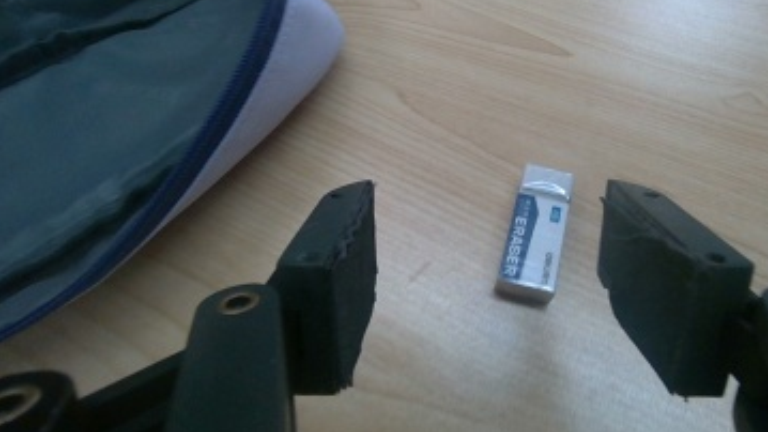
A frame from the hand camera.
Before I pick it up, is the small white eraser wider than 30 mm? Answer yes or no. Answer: No
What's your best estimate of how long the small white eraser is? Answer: Approximately 45 mm
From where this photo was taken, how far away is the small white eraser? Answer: Approximately 147 mm
